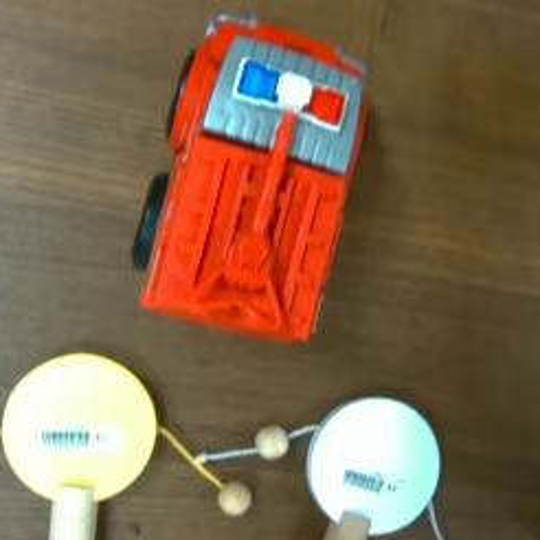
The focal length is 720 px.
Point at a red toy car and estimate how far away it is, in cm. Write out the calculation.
Location: (268, 115)
Endpoints: (174, 158), (344, 201)
Span in pixels = √((344 - 174)² + (201 - 158)²) = 175 px
Actual span ≈ 4.7 cm
Depth = focal length × actual span / span in pixels = 720 × 4.7 / 175 = 19.3 cm
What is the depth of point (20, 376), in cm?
24.3
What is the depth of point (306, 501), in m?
0.266
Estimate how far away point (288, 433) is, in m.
0.262
